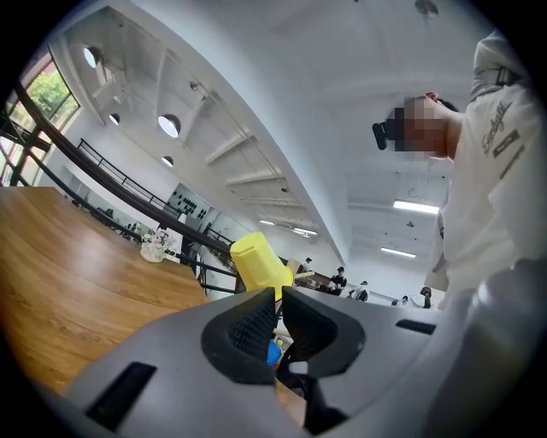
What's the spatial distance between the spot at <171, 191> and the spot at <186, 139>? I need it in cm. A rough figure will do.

around 257 cm

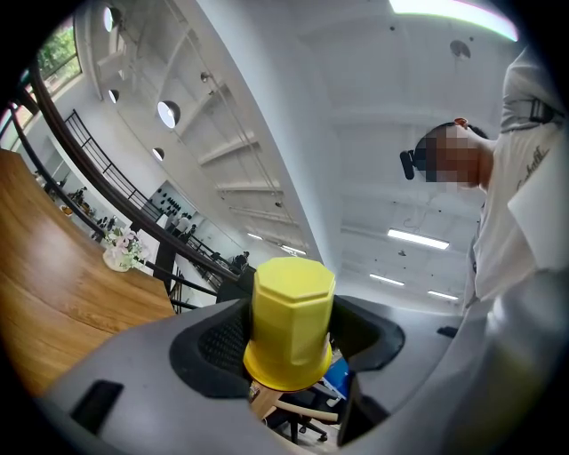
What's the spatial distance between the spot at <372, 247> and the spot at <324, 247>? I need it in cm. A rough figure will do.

around 207 cm

